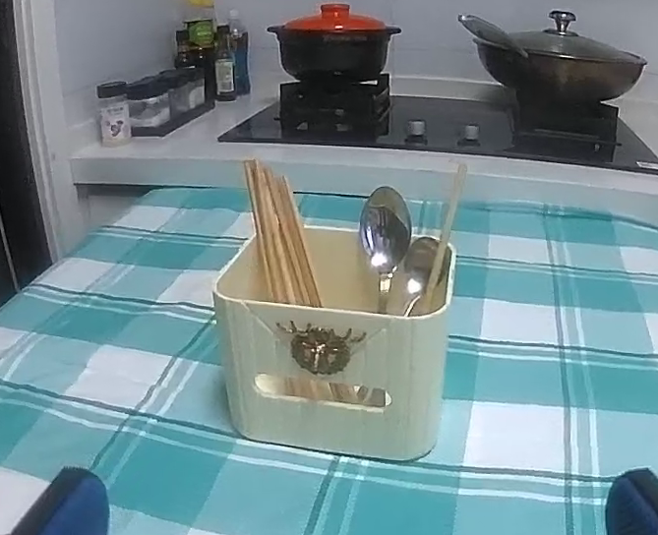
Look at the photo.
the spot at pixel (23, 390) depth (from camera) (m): 0.491
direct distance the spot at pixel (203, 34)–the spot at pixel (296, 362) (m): 1.066
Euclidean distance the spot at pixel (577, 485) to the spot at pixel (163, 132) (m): 0.923
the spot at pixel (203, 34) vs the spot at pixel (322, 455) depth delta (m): 0.827
